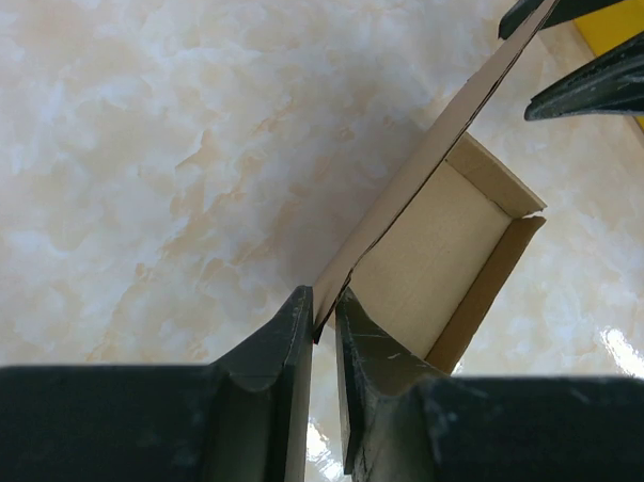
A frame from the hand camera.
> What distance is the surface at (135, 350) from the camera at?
That's 8.2 inches.
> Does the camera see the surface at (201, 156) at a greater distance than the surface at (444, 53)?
no
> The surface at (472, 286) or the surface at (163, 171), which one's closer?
The surface at (163, 171), I think.
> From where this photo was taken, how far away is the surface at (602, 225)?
The depth is 11.4 inches.
